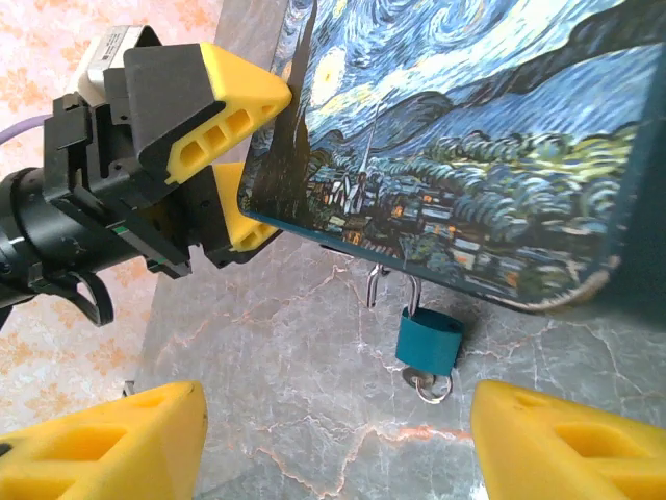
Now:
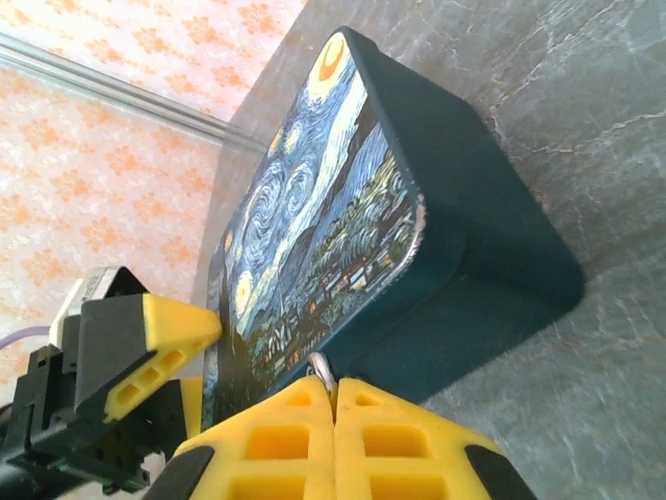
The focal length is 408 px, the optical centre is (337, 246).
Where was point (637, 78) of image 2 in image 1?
out of view
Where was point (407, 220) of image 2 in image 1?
moved
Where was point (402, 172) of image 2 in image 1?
moved
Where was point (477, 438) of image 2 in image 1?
on the gripper
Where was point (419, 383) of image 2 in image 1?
hidden
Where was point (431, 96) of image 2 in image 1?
out of view
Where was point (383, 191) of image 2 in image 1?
moved
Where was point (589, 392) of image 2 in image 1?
out of view
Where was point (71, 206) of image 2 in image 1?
[46, 18]
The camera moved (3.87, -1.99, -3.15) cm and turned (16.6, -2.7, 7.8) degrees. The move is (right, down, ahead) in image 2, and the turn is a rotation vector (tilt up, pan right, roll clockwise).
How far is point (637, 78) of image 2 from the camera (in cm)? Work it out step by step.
Same point in image 1: out of view, so can't triangulate
Estimated depth: about 13.4 cm
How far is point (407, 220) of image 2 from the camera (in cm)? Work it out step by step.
Same point in image 1: it moved, so can't triangulate
Estimated depth: about 10.4 cm
